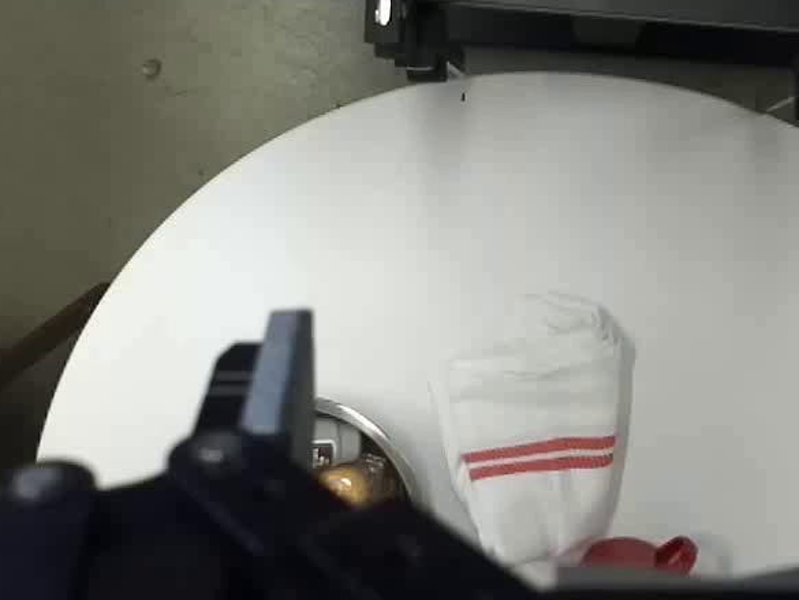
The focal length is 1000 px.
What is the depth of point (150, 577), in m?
0.113
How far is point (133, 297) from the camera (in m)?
0.774
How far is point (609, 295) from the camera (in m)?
0.686
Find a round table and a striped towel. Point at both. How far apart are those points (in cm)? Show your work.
Round table: at (615, 183), depth ≈ 67.8 cm
Striped towel: at (537, 432), depth ≈ 67.5 cm
Difference in the image plane ≈ 17.6 cm
Depth difference = 67.8 − 67.5 = 0.3 cm
Total distance = √(difference in the image plane² + depth difference²) = √(17.6² + 0.3²) = 17.6 cm
